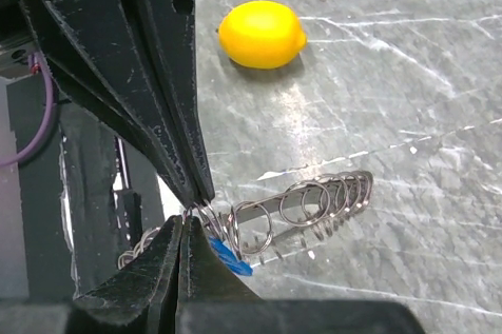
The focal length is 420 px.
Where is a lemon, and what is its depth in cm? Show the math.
Pixel: (261, 34)
Endpoints: (227, 52), (296, 17)
Apparent size = √((296 − 227)² + (52 − 17)²) = 77 px
True size ≈ 7.6 cm
Distance from the camera = focal length × true size / apparent size = 420 × 7.6 / 77 = 41.5 cm
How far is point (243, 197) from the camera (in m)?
0.419
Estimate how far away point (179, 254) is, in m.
0.106
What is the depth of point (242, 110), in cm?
44.6
